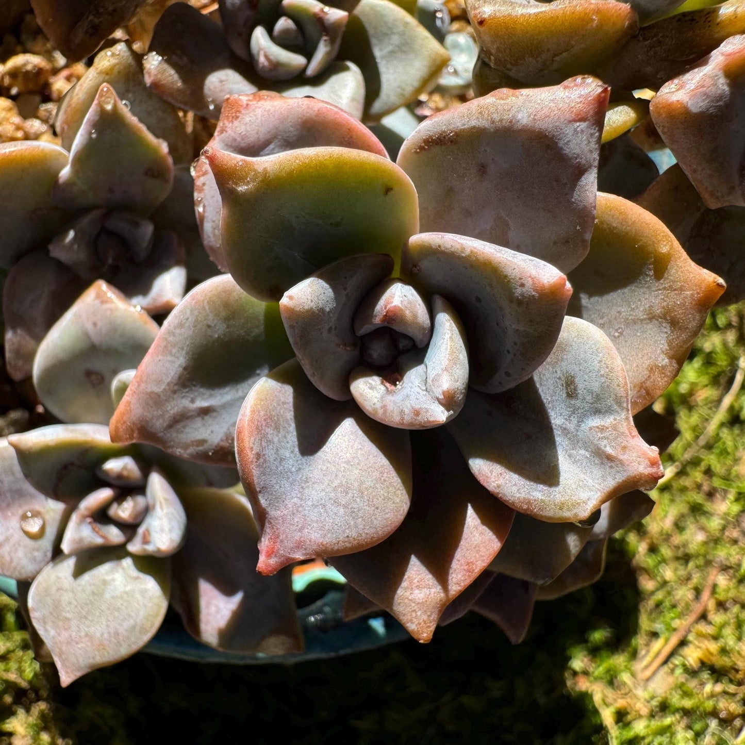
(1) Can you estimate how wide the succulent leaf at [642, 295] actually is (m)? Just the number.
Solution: 0.030
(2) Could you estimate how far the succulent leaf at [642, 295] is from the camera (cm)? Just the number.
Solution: 19.1
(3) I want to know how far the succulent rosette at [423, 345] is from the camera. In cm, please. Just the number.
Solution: 18.0
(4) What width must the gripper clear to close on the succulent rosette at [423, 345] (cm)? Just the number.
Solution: 8.4
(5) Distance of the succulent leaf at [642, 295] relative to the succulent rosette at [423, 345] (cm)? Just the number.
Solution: 3.6
